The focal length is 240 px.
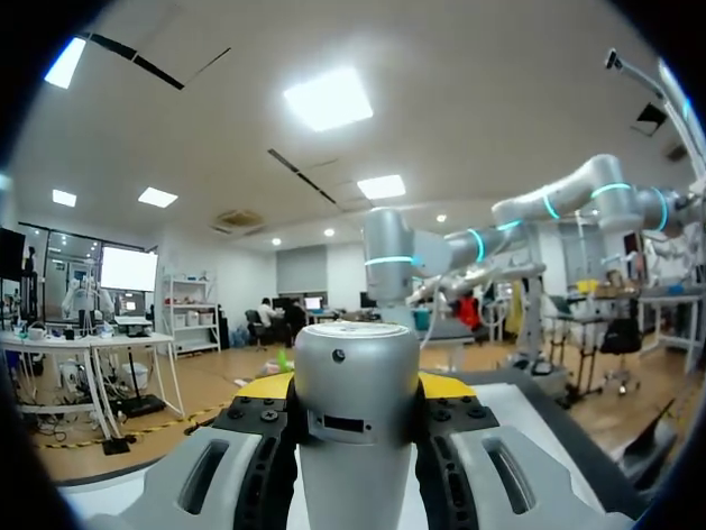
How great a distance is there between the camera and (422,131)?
2118 mm

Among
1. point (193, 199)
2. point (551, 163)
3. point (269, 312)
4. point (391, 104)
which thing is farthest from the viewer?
point (269, 312)

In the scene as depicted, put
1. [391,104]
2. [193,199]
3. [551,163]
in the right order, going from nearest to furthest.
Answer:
1. [391,104]
2. [551,163]
3. [193,199]

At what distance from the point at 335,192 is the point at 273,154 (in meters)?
1.292

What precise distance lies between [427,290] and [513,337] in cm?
373.3

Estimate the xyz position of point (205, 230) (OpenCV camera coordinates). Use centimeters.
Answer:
(-320.3, -76.8, 444.3)

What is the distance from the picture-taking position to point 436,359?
10.052 ft

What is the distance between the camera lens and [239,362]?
11.473ft

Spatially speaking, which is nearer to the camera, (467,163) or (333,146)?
(333,146)

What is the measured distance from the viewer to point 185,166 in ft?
7.189

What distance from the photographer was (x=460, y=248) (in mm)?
551

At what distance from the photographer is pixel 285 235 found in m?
5.023

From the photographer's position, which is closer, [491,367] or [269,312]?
[491,367]

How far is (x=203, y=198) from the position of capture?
3065mm

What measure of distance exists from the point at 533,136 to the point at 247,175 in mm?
3528

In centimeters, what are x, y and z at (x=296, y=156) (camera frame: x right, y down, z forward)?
(-64.8, -124.6, 248.3)

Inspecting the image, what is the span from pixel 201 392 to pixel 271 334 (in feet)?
10.114

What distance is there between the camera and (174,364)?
2789 millimetres

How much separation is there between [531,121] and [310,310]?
5.653m

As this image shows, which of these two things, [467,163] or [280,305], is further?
[280,305]

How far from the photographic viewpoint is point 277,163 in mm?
2573

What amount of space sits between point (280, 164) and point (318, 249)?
340.4 cm

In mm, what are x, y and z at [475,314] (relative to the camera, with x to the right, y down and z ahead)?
(2176, 880, 3778)
